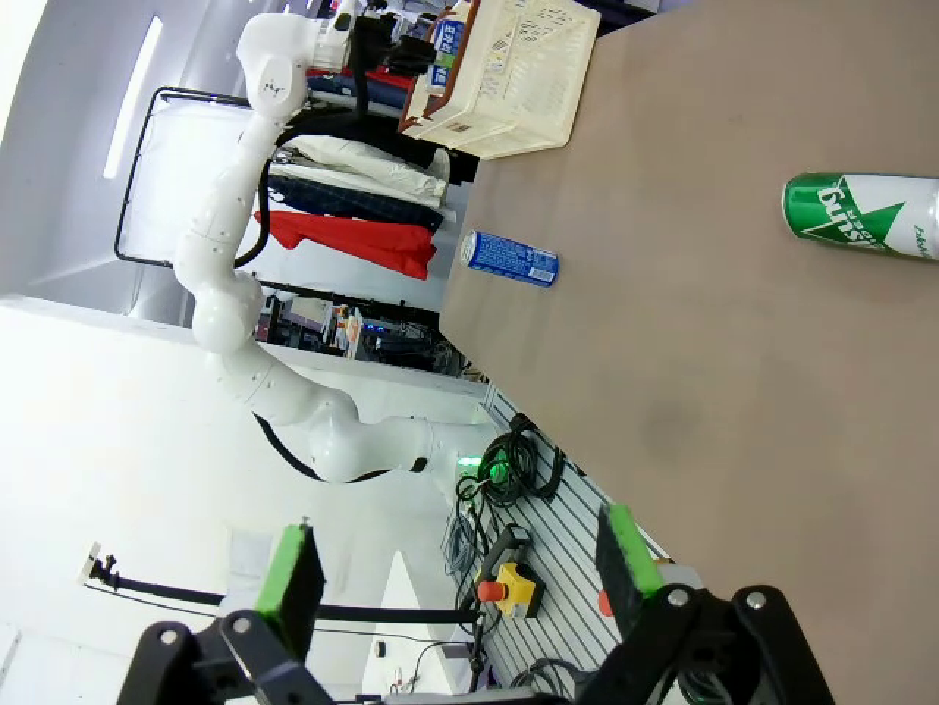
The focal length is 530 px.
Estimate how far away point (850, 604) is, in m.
0.265
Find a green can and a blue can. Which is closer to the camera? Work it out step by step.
Green can: at (872, 212), depth ~ 25.4 cm
Blue can: at (487, 253), depth ~ 69.6 cm
Compare the depths: 25.4 < 69.6
Closer: green can
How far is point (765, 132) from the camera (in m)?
0.402
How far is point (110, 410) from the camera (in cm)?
179.4
